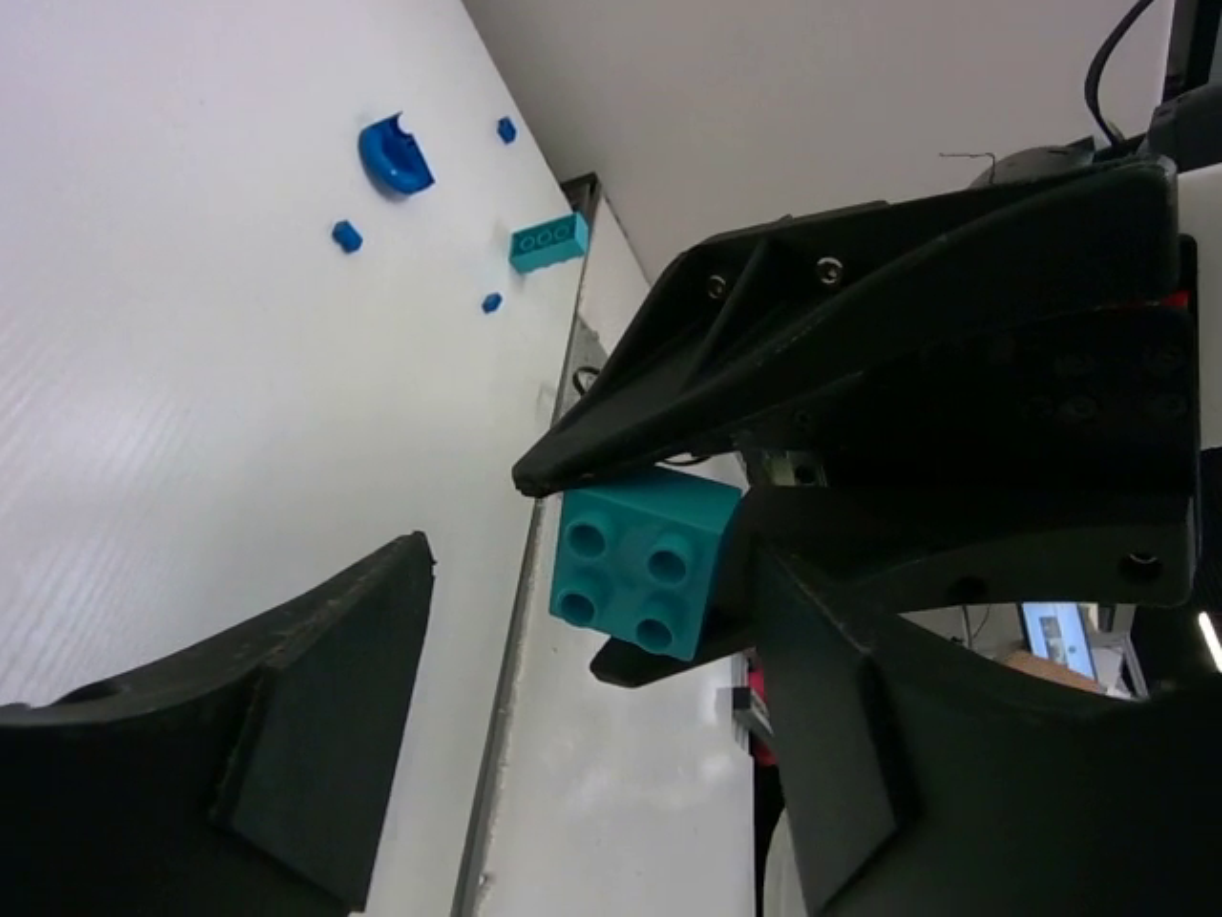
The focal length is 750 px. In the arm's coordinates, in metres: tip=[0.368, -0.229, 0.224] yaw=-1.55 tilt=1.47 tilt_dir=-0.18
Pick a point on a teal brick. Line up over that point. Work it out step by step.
Teal brick: at (638, 545)
Spot straight below the gripper: (584, 552)
Error right in the picture ≈ -0.002 m
Error up in the picture ≈ -0.002 m
Picture right, in the arm's axes = (cos(yaw), sin(yaw)) = (cos(-1.55), sin(-1.55)) = (0.021, -1.000)
Picture up, in the arm's axes = (-sin(yaw), cos(yaw)) = (1.000, 0.021)
Move = error right · picture right + error up · picture up = -0.002 · (0.021, -1.000) + (-0.002) · (1.000, 0.021) = (-0.002, 0.002) m
New position = tip + move = (0.368, -0.229) + (-0.002, 0.002) = (0.366, -0.227) m
Length of the move = √((-0.002)² + 0.002²) = 0.003 m
Lined up before moving (within 0.02 m)? 0.003 < 0.02, so yes
